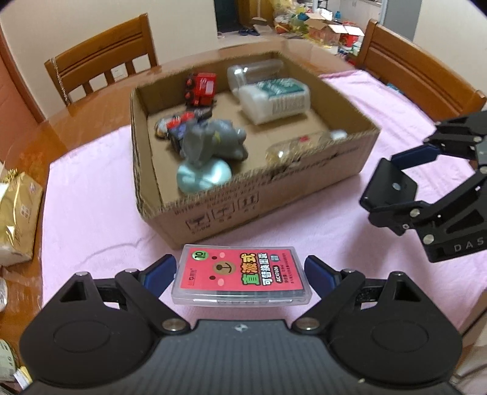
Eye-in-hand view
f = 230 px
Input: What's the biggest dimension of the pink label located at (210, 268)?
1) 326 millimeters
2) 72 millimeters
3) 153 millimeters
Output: 2)
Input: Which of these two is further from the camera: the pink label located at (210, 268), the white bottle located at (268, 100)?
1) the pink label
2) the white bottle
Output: 2)
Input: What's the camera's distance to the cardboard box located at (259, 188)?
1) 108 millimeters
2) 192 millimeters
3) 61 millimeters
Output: 2)
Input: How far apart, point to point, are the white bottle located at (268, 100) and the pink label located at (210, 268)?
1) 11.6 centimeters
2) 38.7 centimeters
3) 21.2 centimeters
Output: 3)
